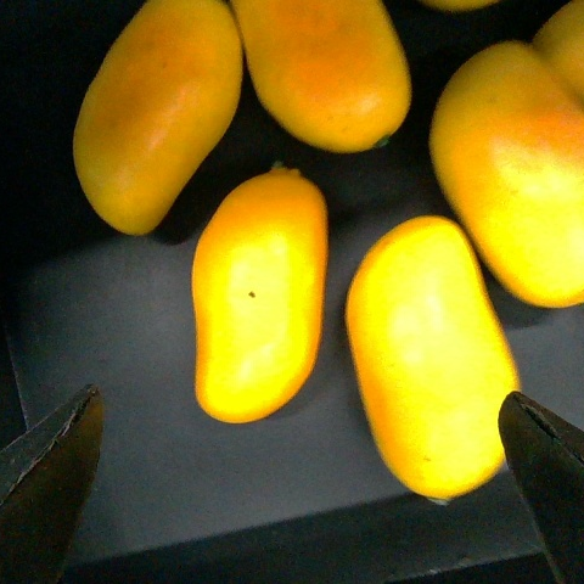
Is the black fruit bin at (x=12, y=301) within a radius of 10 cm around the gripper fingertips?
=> No.
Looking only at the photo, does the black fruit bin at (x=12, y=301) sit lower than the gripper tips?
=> No.
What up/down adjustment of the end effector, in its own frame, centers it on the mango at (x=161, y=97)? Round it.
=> Up by 4 cm.
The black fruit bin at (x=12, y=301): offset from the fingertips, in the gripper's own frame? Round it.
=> Left by 15 cm; down by 7 cm; forward by 15 cm.
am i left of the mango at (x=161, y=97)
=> No.
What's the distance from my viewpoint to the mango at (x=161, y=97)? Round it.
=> 21 cm.
